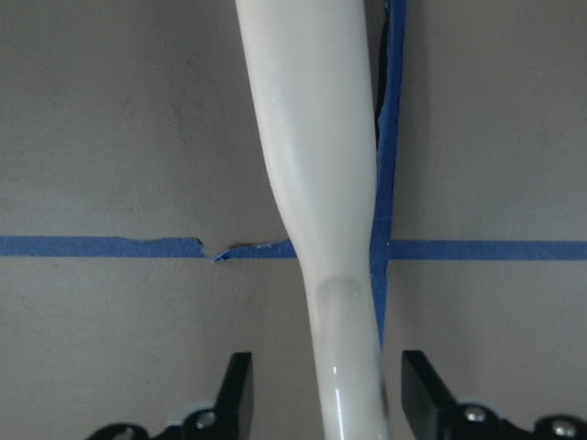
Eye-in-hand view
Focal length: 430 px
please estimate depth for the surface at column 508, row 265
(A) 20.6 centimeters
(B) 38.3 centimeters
A
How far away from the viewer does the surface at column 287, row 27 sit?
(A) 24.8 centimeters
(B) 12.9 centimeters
B
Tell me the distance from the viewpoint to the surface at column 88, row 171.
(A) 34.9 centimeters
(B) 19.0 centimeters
B
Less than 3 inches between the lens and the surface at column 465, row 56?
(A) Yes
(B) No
B
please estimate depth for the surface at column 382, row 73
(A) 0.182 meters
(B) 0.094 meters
A
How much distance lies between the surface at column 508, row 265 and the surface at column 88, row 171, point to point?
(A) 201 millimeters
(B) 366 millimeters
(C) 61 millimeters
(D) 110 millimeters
A
